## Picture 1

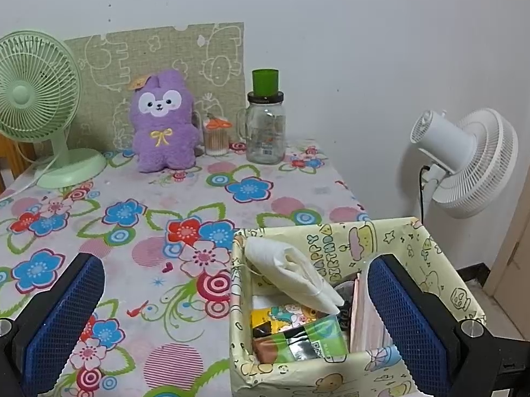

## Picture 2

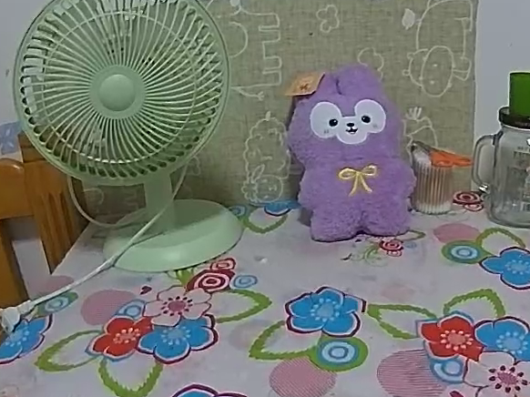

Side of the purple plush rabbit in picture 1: left.
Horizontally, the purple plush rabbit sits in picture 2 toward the right.
